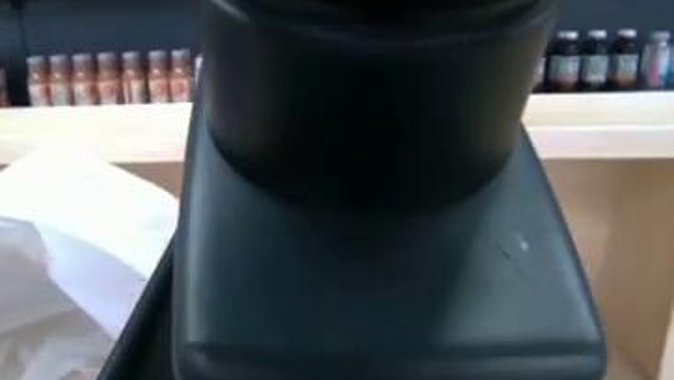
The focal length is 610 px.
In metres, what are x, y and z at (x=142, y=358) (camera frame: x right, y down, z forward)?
(-0.027, 0.024, 0.081)

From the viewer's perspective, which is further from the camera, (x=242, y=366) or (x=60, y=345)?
(x=60, y=345)

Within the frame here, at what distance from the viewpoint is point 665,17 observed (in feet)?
5.995

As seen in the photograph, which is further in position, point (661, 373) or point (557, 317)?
point (661, 373)

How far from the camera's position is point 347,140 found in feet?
0.189

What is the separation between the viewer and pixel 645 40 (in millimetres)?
1842

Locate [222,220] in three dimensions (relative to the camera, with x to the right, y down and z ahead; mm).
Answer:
(-12, 3, 60)

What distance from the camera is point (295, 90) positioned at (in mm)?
56

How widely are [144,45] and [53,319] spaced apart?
5.245 ft

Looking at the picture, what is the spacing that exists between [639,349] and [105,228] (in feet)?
1.163

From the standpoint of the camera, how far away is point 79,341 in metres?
0.406

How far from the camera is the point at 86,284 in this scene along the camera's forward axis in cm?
32.4

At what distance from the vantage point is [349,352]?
0.052m

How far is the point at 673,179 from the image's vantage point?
16.65 inches

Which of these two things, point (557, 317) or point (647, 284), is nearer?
point (557, 317)

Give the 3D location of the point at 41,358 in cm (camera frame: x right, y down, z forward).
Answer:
(-20.4, 11.6, 39.5)

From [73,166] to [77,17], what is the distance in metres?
1.716

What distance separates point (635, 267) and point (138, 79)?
153.5 centimetres

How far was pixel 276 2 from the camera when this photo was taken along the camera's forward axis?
5.4cm

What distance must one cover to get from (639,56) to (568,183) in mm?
1461

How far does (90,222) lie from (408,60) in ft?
0.901
